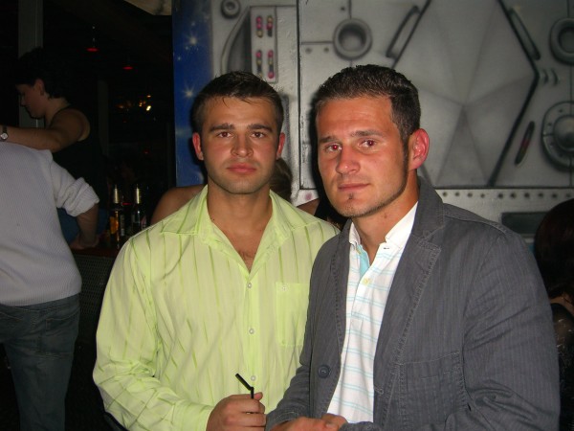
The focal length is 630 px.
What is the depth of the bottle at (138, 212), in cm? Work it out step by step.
Edge pixels: (137, 184), (138, 232)
Actual size ≈ 17.5 cm
Size in pixels = sqrt((138 - 137)^2 + (232 - 184)^2) = 48 px
Depth = focal length * actual size / size in pixels = 630 * 17.5 / 48 = 229.7 cm
